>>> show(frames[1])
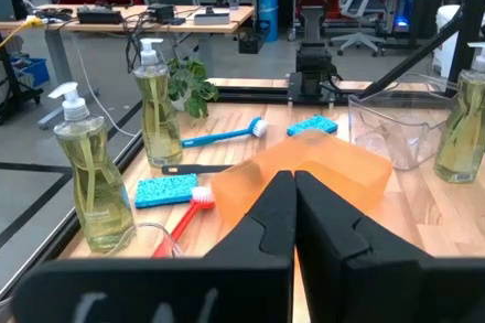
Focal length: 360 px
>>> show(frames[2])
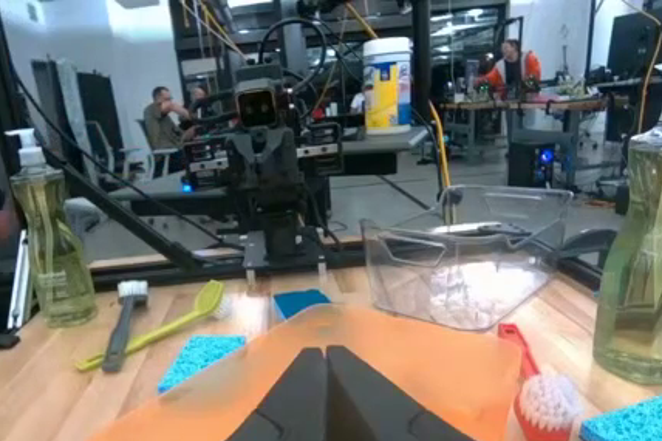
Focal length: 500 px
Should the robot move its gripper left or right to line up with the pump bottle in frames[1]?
Left.

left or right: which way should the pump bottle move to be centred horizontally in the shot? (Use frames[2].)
Left.

